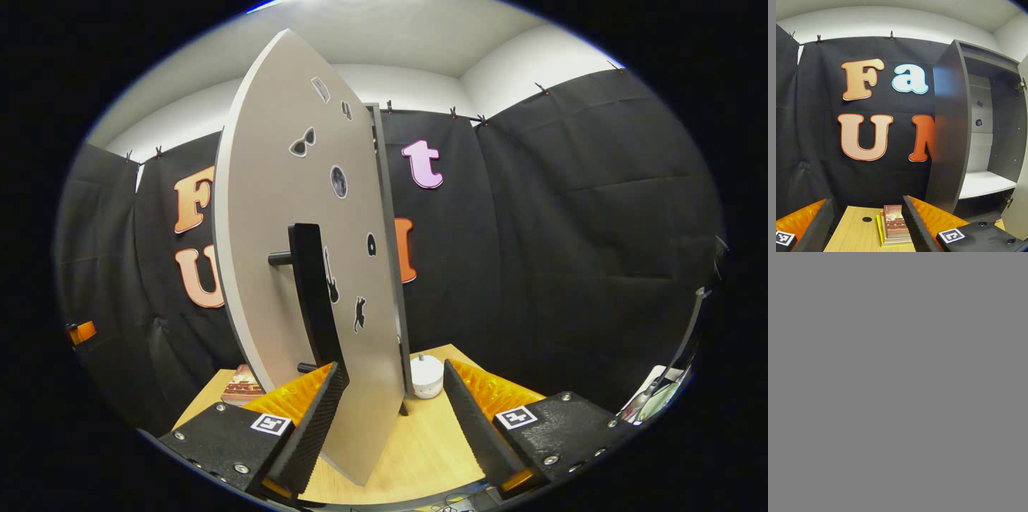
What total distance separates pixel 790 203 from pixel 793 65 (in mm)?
1033

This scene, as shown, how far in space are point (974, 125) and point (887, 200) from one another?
77.0 cm

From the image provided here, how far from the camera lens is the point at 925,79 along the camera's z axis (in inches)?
37.00

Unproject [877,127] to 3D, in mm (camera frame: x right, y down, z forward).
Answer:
(-145, 8, 882)

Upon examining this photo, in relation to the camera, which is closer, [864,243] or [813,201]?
[864,243]

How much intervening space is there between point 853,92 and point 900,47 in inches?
20.69

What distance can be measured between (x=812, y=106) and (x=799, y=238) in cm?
97.4

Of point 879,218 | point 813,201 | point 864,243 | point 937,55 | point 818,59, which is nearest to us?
point 864,243

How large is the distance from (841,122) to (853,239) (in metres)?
0.764

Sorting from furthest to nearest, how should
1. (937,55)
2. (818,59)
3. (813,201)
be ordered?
1. (937,55)
2. (818,59)
3. (813,201)

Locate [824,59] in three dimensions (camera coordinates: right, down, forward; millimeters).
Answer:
(-526, -572, 861)

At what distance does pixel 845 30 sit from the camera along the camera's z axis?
932 millimetres

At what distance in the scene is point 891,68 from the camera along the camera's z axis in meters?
0.919

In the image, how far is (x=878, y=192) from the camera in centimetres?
88.3

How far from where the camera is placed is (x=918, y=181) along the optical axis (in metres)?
0.900

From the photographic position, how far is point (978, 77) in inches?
31.61

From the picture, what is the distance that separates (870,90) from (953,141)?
0.613 meters

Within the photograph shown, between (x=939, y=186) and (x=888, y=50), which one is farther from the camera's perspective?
(x=888, y=50)

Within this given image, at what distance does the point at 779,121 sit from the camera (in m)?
0.598

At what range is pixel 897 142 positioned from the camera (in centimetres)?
89.3

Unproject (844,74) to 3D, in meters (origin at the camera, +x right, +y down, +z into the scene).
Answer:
(-0.364, -0.393, 0.871)

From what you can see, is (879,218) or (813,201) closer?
(879,218)

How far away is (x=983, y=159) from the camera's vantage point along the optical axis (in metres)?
0.764
